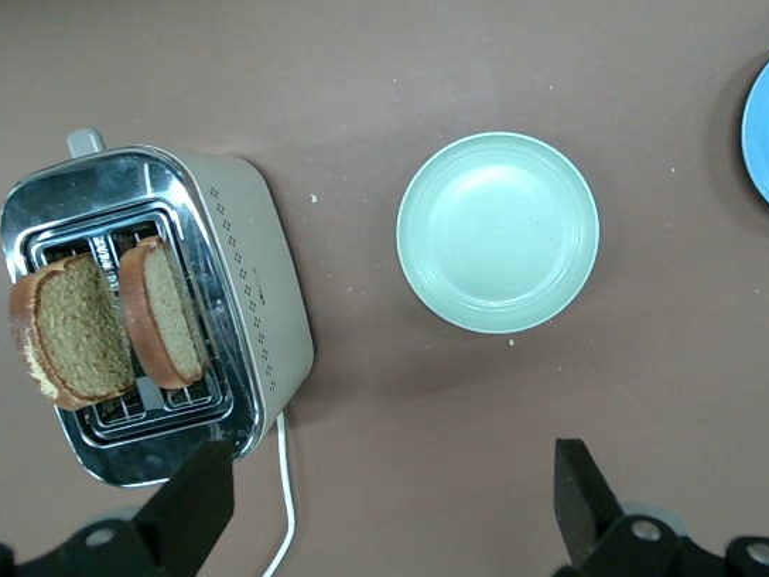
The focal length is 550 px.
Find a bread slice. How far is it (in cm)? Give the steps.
Location: (65, 325)
Edge pixels: (46, 266), (91, 403)
Apparent span = sqrt((91 - 46)**2 + (403 - 266)**2) = 144 px
Actual span ~ 10.0 cm
Depth = focal length * actual span / apparent span = 550 * 10.0 / 144 = 38.2 cm
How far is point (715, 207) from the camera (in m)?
0.554
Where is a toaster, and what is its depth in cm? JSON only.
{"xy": [101, 201], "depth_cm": 38.8}
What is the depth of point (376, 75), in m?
0.552
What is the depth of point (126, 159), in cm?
38.6
